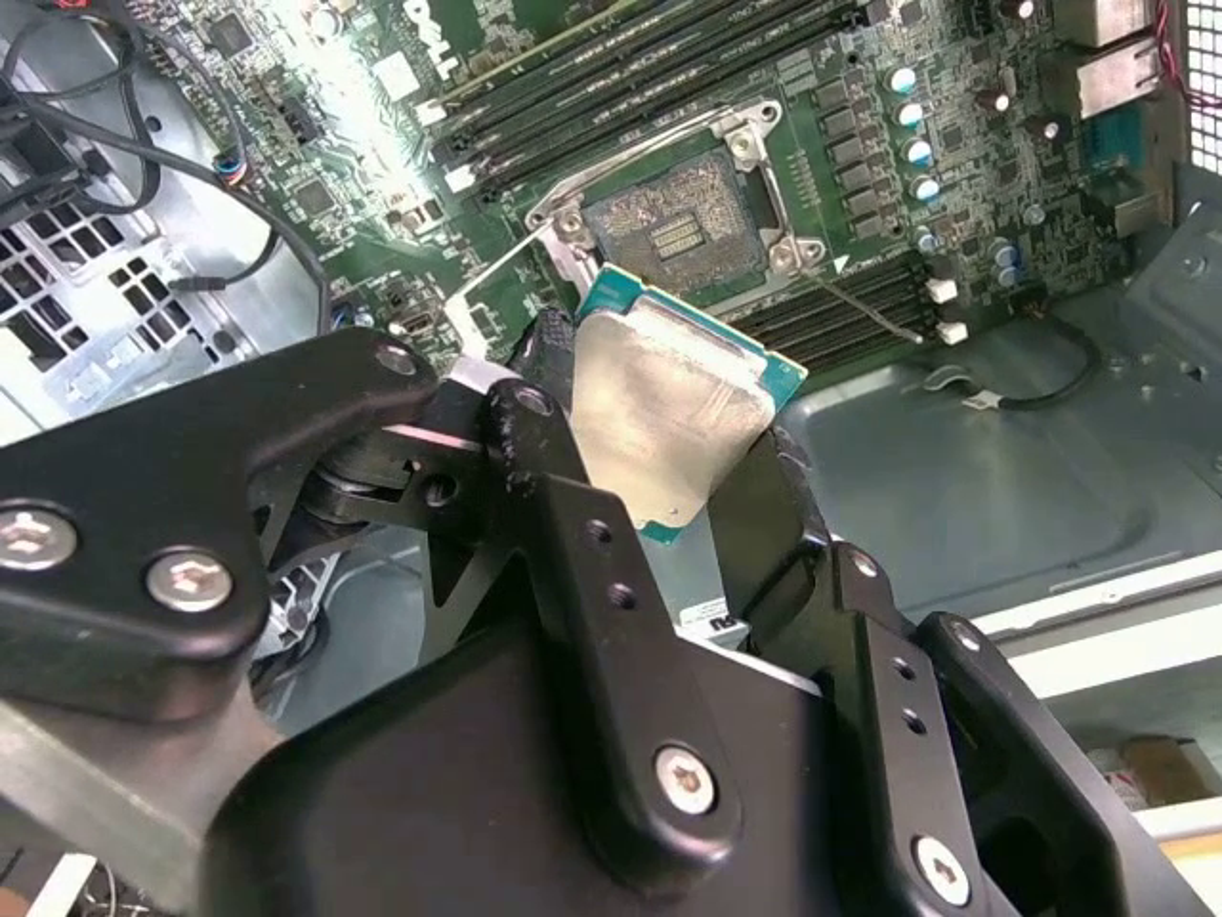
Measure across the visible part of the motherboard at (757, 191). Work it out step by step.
True span ≈ 33.1 cm
Edges: (251, 191), (1156, 191)
Apparent span = 1156 - 251 = 905 px
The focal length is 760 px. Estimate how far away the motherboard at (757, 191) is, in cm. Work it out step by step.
Depth = focal length * true span / apparent span = 760 * 33.1 / 905 = 27.8 cm
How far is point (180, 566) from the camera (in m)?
0.062
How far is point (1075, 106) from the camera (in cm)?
24.5
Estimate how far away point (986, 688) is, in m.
0.099
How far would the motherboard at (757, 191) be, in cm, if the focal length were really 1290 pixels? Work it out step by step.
Depth = focal length * true span / apparent span = 1290 * 33.1 / 905 = 47.2 cm
